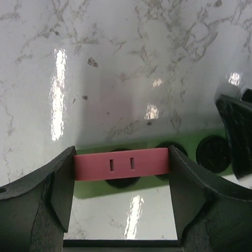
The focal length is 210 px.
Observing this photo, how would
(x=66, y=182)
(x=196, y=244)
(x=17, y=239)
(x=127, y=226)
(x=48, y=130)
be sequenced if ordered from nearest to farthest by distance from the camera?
(x=17, y=239), (x=196, y=244), (x=66, y=182), (x=48, y=130), (x=127, y=226)

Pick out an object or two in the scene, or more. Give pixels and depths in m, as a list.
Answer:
- pink plug (121, 164): 0.123 m

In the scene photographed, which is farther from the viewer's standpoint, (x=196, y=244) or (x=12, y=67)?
(x=12, y=67)

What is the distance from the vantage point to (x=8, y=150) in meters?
0.209

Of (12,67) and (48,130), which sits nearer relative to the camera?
(12,67)

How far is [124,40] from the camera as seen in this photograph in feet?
0.616

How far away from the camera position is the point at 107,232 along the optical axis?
0.857ft

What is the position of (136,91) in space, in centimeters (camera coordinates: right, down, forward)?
(1.1, -3.4, 20.5)

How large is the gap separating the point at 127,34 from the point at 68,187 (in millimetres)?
142

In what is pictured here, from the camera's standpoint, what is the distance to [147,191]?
0.811ft

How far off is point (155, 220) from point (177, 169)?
0.176m

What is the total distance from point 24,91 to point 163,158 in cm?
14.5

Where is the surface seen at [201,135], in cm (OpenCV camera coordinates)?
(8.4, 1.1, 22.9)

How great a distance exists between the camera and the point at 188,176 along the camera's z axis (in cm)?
9.7

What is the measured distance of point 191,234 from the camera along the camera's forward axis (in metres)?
0.094

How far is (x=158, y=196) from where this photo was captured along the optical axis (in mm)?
252

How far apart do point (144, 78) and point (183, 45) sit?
0.159ft

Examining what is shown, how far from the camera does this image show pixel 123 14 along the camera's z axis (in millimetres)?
181
